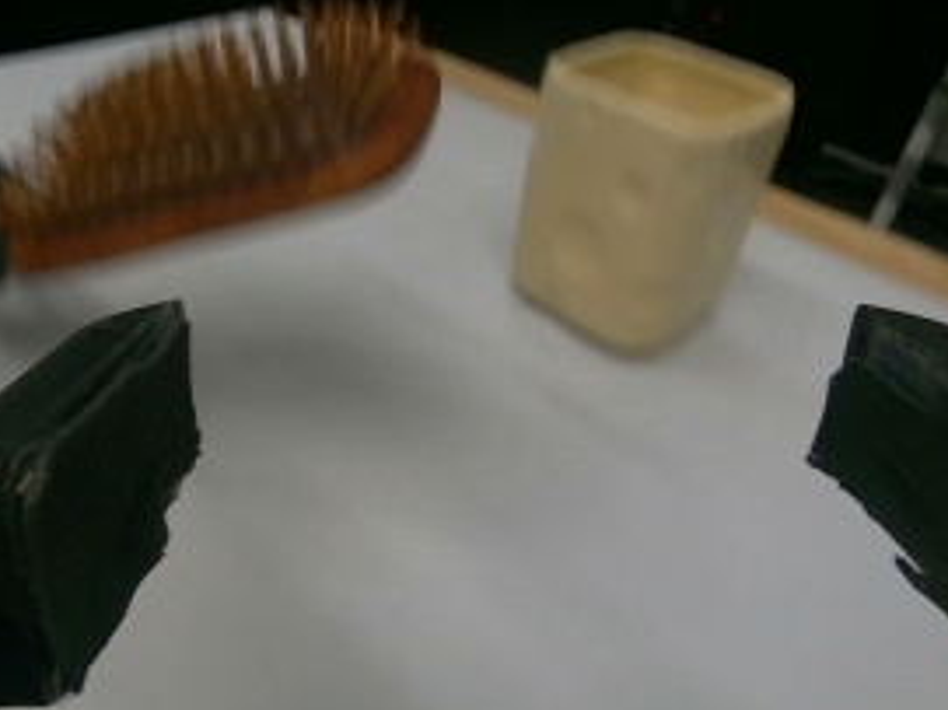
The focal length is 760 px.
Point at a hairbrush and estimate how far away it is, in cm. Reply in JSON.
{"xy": [257, 120], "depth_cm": 20.8}
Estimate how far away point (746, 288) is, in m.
0.392
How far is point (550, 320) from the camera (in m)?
0.354
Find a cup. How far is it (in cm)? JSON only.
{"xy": [662, 117], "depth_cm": 27.3}
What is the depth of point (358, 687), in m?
0.210
